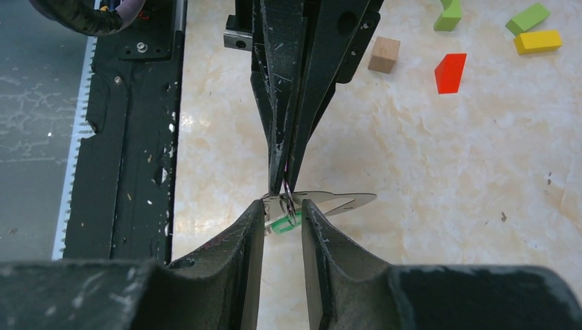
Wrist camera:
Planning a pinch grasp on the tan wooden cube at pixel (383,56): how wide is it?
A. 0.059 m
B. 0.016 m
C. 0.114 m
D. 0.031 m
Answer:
D
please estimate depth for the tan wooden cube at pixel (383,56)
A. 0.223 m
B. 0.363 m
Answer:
B
